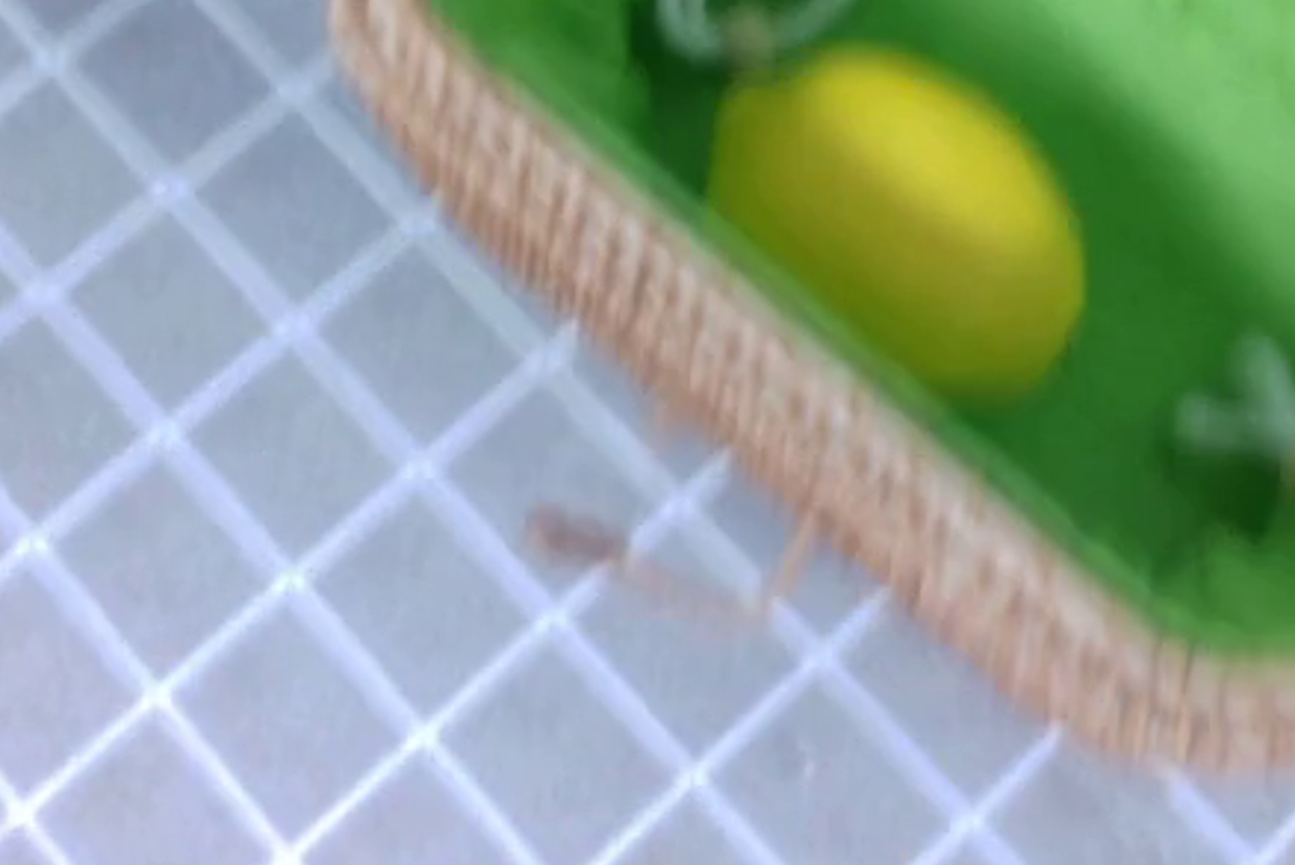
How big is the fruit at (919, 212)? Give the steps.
Actual size ≈ 9.5 cm
Opposite edges: (766, 78), (1067, 343)
Size in the image = √((1067 − 766)² + (343 − 78)²) = 401 px
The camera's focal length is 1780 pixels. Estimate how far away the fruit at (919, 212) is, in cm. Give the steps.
Depth = focal length × actual size ÷ size in the image = 1780 × 9.5 ÷ 401 = 42.2 cm
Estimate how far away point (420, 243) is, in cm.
43.1
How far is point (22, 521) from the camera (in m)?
0.421
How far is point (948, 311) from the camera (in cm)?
40.7
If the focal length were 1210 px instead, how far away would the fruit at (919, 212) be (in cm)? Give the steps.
Depth = focal length × actual size ÷ size in the image = 1210 × 9.5 ÷ 401 = 28.7 cm
